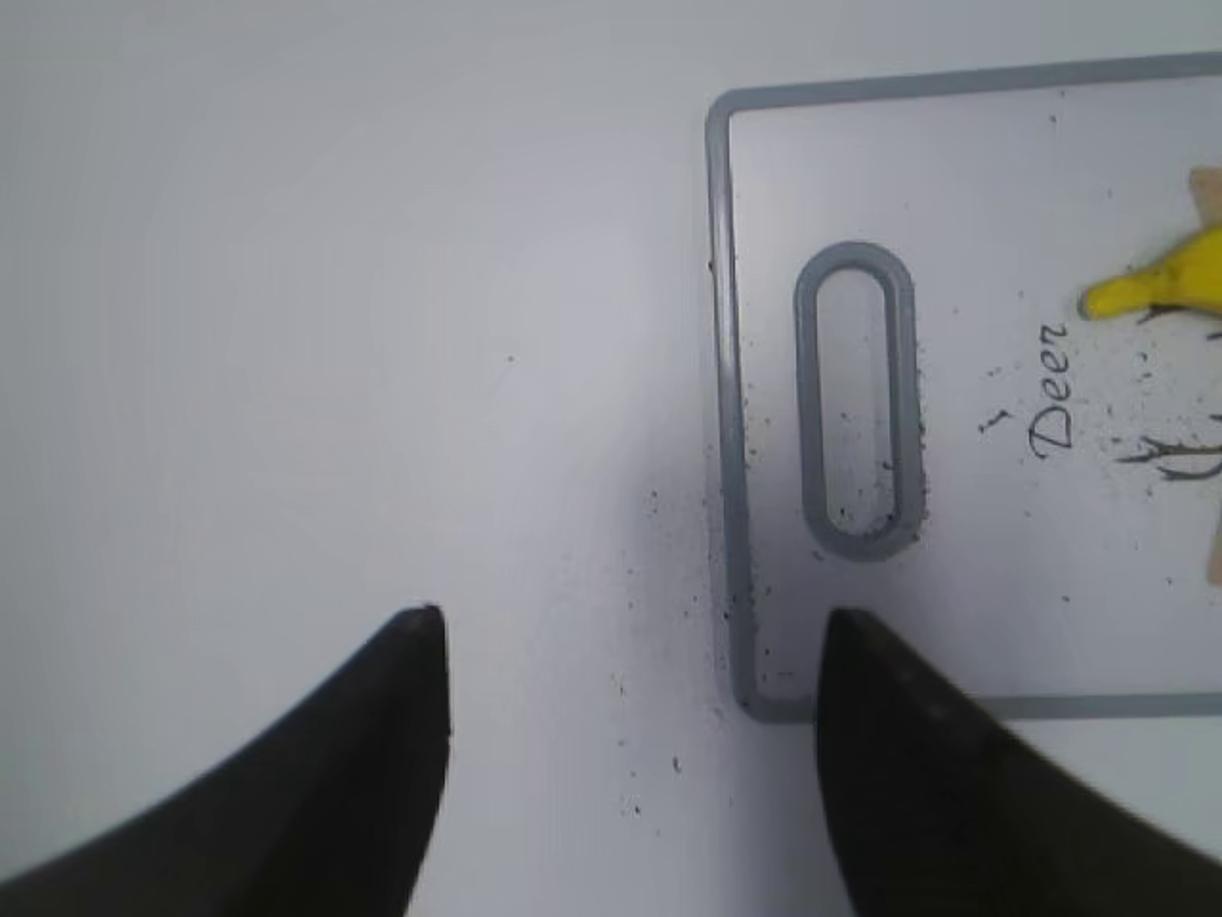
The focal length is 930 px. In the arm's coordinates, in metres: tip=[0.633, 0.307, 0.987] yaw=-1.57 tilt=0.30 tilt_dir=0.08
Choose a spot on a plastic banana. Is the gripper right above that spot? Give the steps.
Plastic banana: at (1186, 277)
Spot straight below the gripper: (639, 488)
Offset right in the picture ≈ 0.169 m
Offset up in the picture ≈ 0.072 m
Picture right, in the arm's axes = (cos(yaw), sin(yaw)) = (cos(-1.57), sin(-1.57)) = (0.001, -1.000)
Picture up, in the arm's axes = (-sin(yaw), cos(yaw)) = (1.000, 0.001)
Move = offset right × picture right + offset up × picture up = 0.169 × (0.001, -1.000) + 0.072 × (1.000, 0.001) = (0.072, -0.169) m
Target = tip + move = (0.633, 0.307) + (0.072, -0.169) = (0.705, 0.138) m
Length of the move = √(0.072² + (-0.169)²) = 0.184 m
Lined up (within 0.02 m)? 0.184 ≥ 0.02, so no
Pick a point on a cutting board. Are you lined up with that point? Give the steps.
Cutting board: at (1045, 581)
Spot straight below the gripper: (639, 488)
Offset right in the picture ≈ 0.138 m
Offset up in the picture ≈ -0.028 m
Picture right, in the arm's axes = (cos(yaw), sin(yaw)) = (cos(-1.57), sin(-1.57)) = (0.001, -1.000)
Picture up, in the arm's axes = (-sin(yaw), cos(yaw)) = (1.000, 0.001)
Move = offset right × picture right + offset up × picture up = 0.138 × (0.001, -1.000) + (-0.028) × (1.000, 0.001) = (-0.028, -0.138) m
Target = tip + move = (0.633, 0.307) + (-0.028, -0.138) = (0.605, 0.169) m
Length of the move = √((-0.028)² + (-0.138)²) = 0.141 m
Lined up (within 0.02 m)? 0.141 ≥ 0.02, so no
